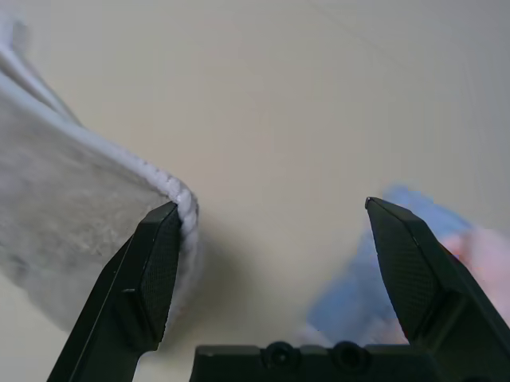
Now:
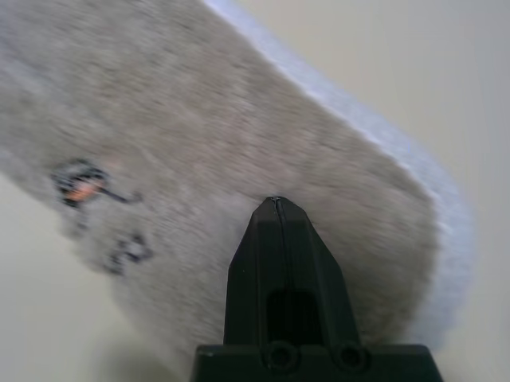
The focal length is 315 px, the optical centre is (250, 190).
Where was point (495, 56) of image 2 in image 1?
[268, 166]
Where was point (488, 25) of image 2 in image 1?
[264, 149]
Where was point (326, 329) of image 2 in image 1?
on the gripper
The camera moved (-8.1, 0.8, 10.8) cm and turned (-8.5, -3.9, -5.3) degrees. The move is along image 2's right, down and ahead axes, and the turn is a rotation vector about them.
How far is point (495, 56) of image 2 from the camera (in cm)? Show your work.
Match in image 1: (268, 166)
Lens distortion: small
With the camera's turn undone = (268, 166) rotated by (8.5, 3.9, 5.3) degrees = (295, 121)
Disparity in x = 295 − 495 = -200 px
Pixels from centre = 295 − 250 = 45 px
Depth = (focal length × move right − pixels from centre × move ahead) / disparity = (315 × (-8.1) − 45 × 10.8) / (-200) = (-2551.5 − 486) / (-200) = -3037.5 / (-200) = 15.2 cm
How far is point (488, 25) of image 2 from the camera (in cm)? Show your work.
Match in image 1: (264, 149)
Lens distortion: small
With the camera's turn undone = (264, 149) rotated by (8.5, 3.9, 5.3) degrees = (292, 102)
Disparity in x = 292 − 488 = -196 px
Pixels from centre = 292 − 250 = 42 px
Depth = (focal length × move right − pixels from centre × move ahead) / disparity = (315 × (-8.1) − 42 × 10.8) / (-196) = (-2551.5 − 453.6) / (-196) = -3005.1 / (-196) = 15.3 cm
